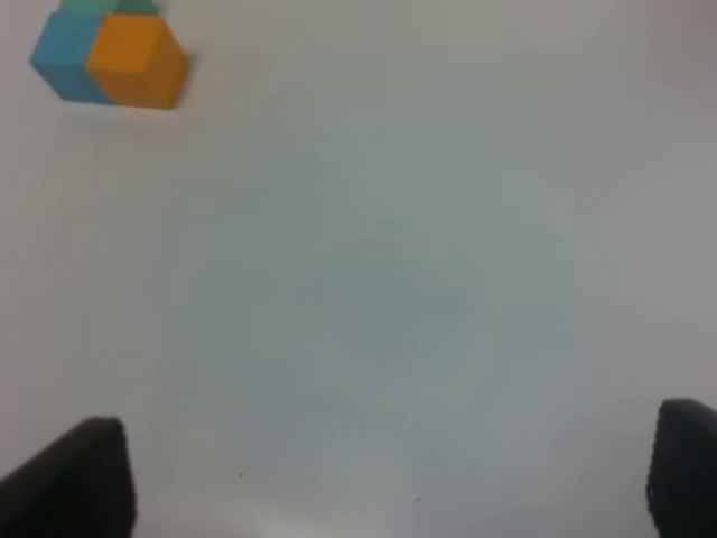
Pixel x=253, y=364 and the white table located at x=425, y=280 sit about 10.3 cm from each other.
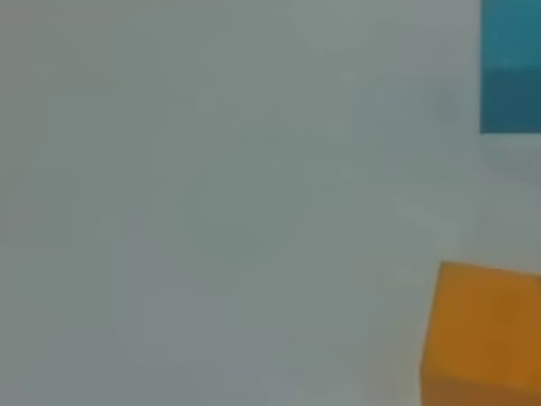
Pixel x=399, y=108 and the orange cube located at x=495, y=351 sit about 14.2 cm from each other.
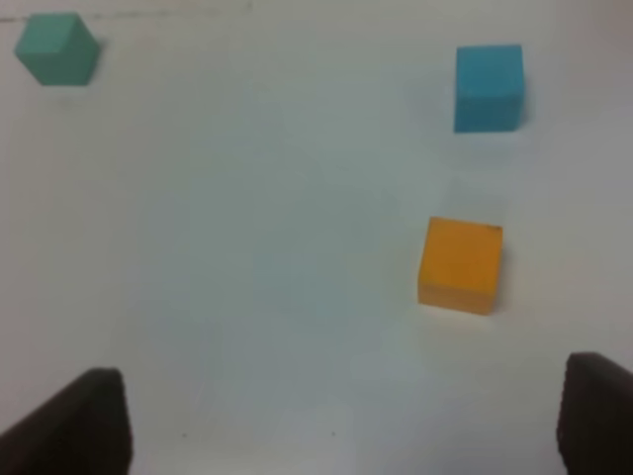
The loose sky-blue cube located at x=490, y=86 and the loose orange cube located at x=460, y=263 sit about 11.8 cm from each other.
